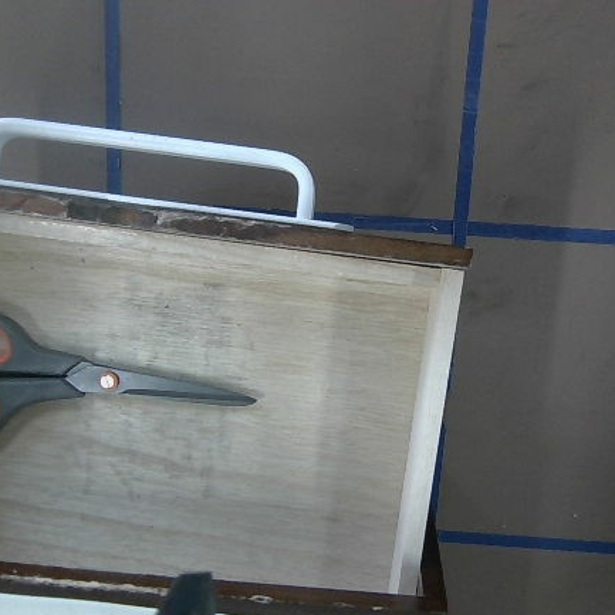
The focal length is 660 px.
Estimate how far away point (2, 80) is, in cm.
44.7
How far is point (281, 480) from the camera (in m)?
0.367
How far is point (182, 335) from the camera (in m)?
0.356
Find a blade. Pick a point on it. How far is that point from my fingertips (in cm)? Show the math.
Where the fingertips would meet: pixel (410, 583), depth ≈ 16.0 cm
Blade: pixel (88, 377), depth ≈ 35.3 cm
Ahead = object depth − fingertip depth = 35.3 − 16.0 = 19.3 cm
Right of the fingertips ≈ -16.0 cm
Down from the fingertips ≈ -3.8 cm
Distance = √(ahead² + right² + down²) = √(19.3² + (-16.0)² + (-3.8)²) = 25.4 cm
